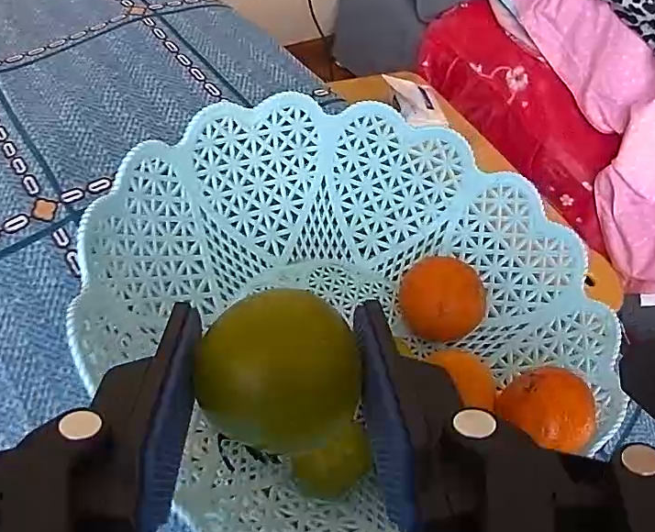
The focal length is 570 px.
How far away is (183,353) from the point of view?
0.103 metres

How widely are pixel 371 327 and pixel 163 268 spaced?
131 mm

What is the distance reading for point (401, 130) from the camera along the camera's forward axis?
270 mm

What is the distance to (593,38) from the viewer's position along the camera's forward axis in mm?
1048

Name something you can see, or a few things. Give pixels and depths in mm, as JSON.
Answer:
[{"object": "smaller green fruit", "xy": [333, 463], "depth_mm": 187}, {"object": "large green fruit", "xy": [278, 371], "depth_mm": 104}, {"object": "pale blue lattice basket", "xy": [283, 138], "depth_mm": 258}]

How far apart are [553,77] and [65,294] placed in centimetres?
121.9

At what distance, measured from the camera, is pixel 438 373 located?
0.100 meters

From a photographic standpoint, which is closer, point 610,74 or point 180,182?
point 180,182

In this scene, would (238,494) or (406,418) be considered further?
(238,494)

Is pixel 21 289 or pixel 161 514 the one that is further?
pixel 21 289

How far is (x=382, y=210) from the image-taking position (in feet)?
0.915

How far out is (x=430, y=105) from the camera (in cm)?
107.3

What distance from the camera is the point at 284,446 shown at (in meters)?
0.111

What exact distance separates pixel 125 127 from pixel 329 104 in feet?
0.419

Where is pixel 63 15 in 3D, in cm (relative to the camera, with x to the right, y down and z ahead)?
(-18.6, -17.3, 33.8)

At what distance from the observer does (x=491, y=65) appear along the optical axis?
1.243 meters

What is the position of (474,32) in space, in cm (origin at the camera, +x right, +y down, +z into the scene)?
(37.1, -55.6, 126.2)

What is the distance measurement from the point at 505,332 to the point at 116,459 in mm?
211
